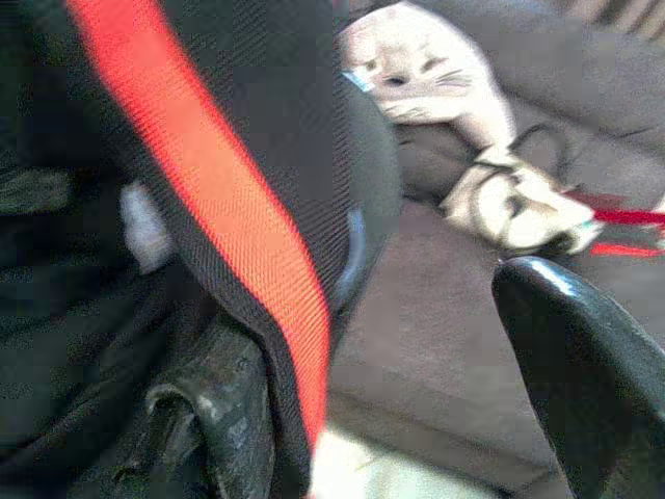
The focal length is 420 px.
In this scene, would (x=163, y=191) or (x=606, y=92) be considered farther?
(x=606, y=92)

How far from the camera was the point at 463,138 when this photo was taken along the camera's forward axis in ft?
3.01

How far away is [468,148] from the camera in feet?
3.01

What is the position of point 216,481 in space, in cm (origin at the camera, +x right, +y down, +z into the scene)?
(-1.7, 3.4, 6.0)

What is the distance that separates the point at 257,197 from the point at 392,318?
62.8 cm

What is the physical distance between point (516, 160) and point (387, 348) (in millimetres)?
528

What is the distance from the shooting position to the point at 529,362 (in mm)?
87

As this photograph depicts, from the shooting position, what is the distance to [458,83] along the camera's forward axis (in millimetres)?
870

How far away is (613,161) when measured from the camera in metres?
0.99

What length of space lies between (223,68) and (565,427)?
9.0cm

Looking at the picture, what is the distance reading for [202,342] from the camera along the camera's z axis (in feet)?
0.22

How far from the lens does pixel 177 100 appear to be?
0.230ft

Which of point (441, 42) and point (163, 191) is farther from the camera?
point (441, 42)

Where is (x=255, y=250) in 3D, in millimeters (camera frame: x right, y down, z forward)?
(-14, 1, 73)

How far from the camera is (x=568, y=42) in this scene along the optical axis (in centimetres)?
93.0

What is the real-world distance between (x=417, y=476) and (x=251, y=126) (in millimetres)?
942

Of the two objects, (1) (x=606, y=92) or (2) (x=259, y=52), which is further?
(1) (x=606, y=92)

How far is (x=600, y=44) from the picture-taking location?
929mm

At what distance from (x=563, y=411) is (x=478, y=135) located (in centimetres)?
90.7

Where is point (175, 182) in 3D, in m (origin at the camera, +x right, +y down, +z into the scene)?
(-0.027, -0.011, 0.070)

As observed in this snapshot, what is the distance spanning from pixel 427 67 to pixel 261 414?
2.908 ft
